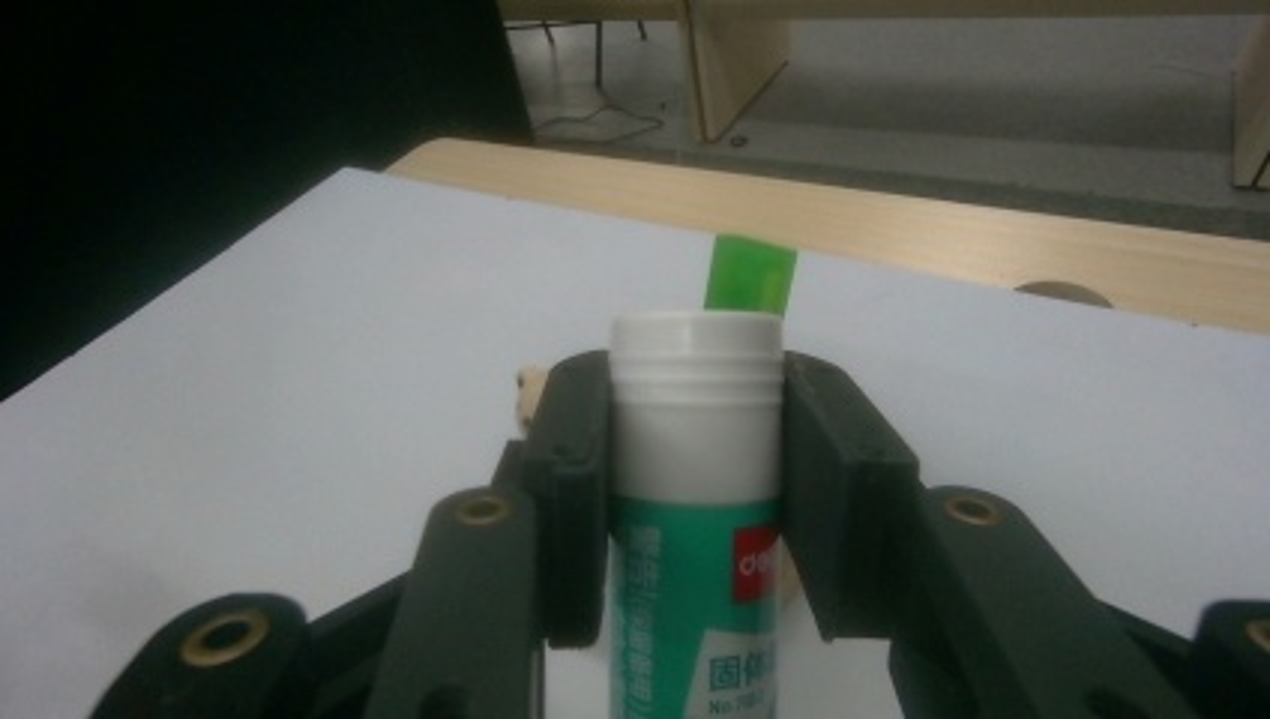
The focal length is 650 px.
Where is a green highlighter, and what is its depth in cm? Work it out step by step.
Position in the image: (753, 265)
Edge pixels: (710, 269), (790, 283)
Span in pixels = sqrt((790 - 710)^2 + (283 - 269)^2) = 81 px
Actual span: about 2.3 cm
Depth = focal length * actual span / span in pixels = 650 * 2.3 / 81 = 18.5 cm
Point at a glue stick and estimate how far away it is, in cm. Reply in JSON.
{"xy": [708, 651], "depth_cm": 7.4}
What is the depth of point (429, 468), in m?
0.307
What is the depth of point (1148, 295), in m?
0.325
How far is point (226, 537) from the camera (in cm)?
30.1
